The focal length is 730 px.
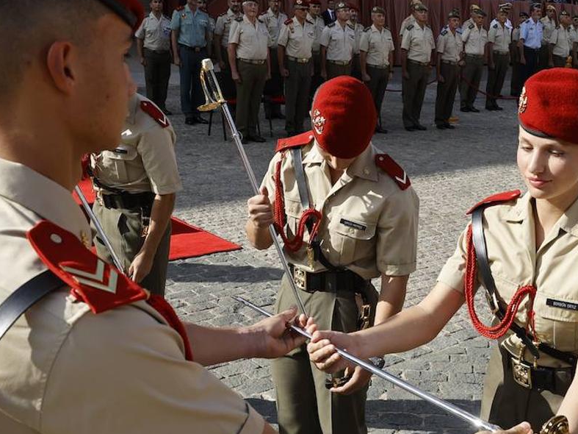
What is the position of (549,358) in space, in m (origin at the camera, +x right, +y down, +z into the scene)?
(0.89, 0.48, 2.44)

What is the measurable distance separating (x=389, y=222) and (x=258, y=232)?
628mm

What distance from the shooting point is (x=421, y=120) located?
51.2 feet

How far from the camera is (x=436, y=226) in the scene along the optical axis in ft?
25.9

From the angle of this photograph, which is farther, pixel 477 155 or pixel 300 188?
pixel 477 155

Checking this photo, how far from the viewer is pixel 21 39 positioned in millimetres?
1242

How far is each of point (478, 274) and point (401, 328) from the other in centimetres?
34

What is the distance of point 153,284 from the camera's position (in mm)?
4371

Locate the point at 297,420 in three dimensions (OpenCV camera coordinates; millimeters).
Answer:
(37, 901, 3224)

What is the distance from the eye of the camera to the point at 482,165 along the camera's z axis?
11.3 meters

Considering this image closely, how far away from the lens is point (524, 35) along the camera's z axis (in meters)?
18.2

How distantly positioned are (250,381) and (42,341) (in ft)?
11.8

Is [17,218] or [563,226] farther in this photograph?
[563,226]

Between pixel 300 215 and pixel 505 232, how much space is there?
3.36 ft

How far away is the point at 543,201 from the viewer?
2.51 m

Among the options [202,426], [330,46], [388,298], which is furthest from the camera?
[330,46]

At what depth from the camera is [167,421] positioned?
1181mm

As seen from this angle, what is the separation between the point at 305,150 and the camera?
3.40 metres

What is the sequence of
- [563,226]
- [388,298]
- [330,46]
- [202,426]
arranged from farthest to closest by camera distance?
[330,46]
[388,298]
[563,226]
[202,426]

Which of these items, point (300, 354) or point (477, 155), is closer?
point (300, 354)

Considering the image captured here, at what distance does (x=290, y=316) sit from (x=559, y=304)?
0.89 m

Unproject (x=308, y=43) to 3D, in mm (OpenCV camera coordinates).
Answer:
(372, -3208, 13508)

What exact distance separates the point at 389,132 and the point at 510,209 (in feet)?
38.0
